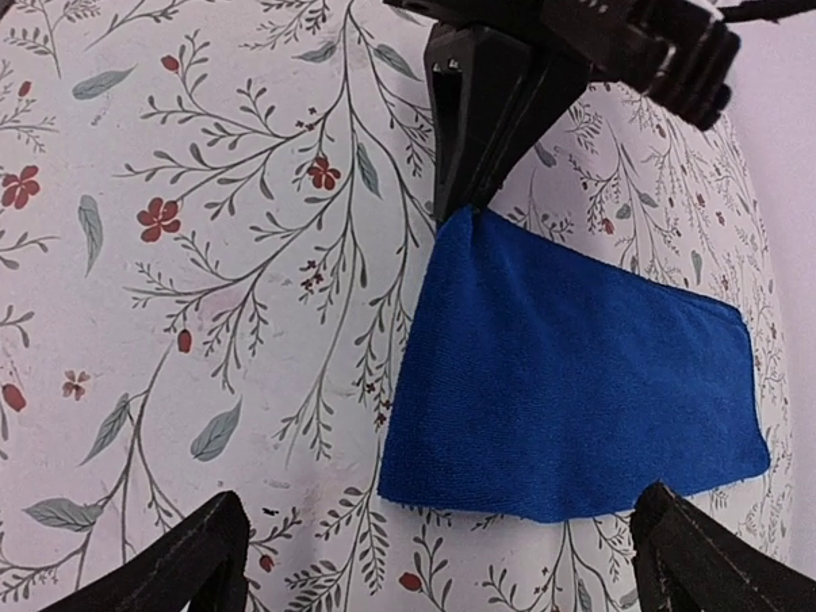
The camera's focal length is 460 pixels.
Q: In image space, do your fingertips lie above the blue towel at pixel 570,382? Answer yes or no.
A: No.
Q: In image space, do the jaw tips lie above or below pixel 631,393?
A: The jaw tips appear below pixel 631,393 in the 2D image.
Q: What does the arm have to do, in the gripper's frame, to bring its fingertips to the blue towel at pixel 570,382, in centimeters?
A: In the tool frame, the offset from the fingertips to the blue towel at pixel 570,382 is 7 cm to the right, 5 cm down and 12 cm forward.
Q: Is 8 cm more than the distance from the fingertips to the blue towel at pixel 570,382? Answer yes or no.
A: No.
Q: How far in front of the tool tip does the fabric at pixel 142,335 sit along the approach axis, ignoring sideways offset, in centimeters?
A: About 6 cm along the axis.
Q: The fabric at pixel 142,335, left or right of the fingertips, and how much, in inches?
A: 4 in to the left to line up with the fabric at pixel 142,335.
